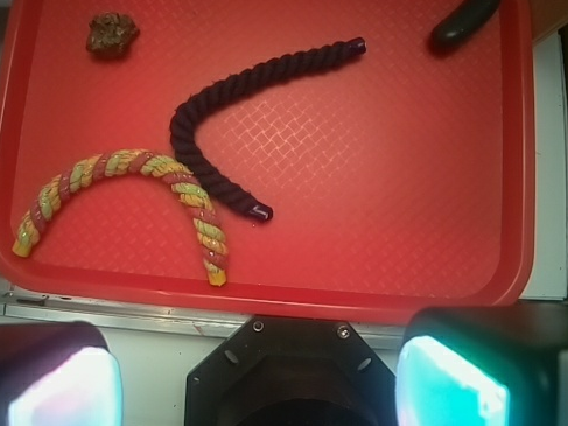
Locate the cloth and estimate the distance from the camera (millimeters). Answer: no cloth visible
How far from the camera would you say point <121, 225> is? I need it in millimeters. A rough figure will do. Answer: 278 mm
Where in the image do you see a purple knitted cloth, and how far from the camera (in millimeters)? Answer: not in frame
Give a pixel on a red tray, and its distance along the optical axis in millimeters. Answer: <394, 231>, 291 mm
